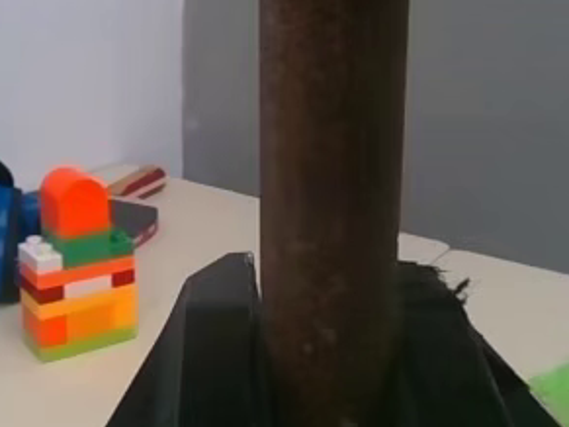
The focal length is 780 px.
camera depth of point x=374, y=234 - 6.7 cm
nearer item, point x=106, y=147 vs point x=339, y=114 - point x=339, y=114
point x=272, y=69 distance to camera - 6.7 cm
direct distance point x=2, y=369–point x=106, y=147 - 44.5 cm
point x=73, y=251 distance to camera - 43.8 cm
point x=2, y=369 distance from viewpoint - 43.0 cm
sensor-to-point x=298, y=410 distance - 6.9 cm
